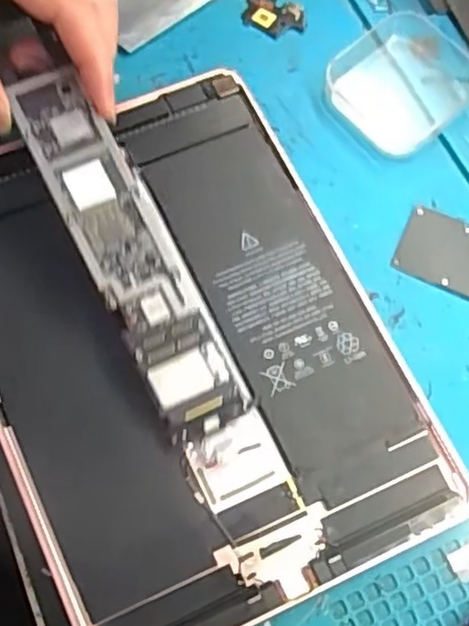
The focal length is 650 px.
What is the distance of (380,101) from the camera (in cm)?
35.2

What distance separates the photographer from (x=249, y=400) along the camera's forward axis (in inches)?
11.11

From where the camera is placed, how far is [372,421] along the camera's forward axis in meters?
0.281

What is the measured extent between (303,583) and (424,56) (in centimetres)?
27.6

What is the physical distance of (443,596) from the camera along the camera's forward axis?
0.830 ft

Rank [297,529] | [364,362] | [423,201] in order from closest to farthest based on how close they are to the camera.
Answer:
[297,529] → [364,362] → [423,201]

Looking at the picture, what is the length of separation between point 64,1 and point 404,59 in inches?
6.91

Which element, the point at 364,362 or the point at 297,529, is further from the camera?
the point at 364,362

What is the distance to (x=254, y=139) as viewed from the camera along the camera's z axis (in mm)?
342

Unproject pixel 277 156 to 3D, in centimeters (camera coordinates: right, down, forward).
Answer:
(2.1, -7.5, 33.6)

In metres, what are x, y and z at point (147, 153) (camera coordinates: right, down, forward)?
(-0.042, -0.076, 0.336)

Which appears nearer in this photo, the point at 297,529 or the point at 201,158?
the point at 297,529

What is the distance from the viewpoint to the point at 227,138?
343mm

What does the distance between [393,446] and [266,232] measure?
4.64 inches

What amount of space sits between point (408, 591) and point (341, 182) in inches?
7.72

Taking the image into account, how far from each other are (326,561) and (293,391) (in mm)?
75

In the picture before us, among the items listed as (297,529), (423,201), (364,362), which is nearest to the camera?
(297,529)

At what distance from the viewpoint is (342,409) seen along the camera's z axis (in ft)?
0.928

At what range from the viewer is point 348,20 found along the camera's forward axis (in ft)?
1.240

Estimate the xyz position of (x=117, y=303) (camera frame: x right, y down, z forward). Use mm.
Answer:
(-50, -2, 281)

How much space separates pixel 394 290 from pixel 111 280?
0.433 feet

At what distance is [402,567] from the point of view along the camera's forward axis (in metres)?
0.257
